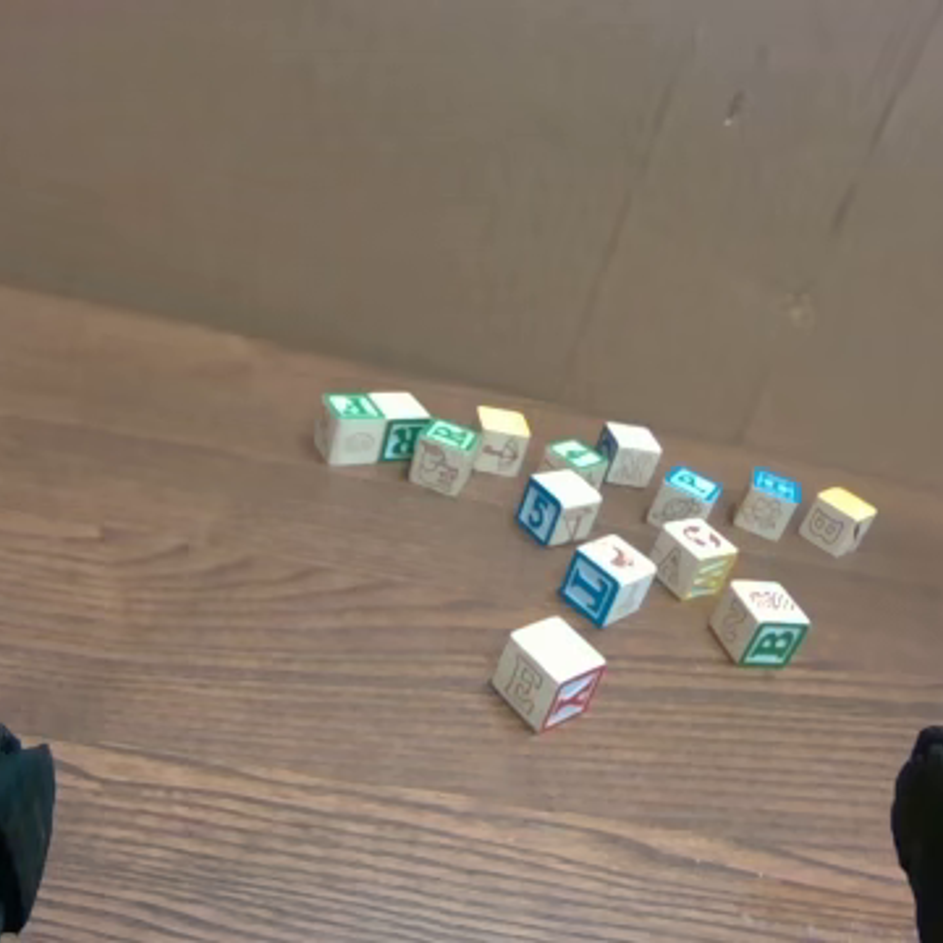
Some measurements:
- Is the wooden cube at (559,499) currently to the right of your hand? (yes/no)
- Yes.
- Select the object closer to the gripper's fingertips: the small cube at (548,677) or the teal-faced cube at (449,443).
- The small cube.
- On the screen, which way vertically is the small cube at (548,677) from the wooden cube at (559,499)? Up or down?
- Down.
